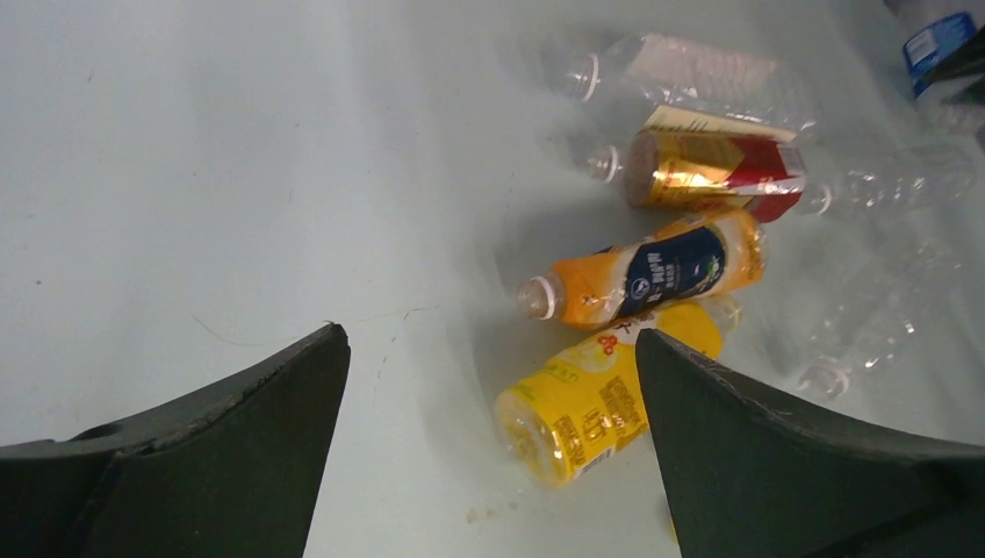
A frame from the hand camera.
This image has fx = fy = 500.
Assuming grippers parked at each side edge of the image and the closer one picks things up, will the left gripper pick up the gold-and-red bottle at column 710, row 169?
No
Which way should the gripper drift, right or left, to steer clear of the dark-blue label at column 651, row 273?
Left
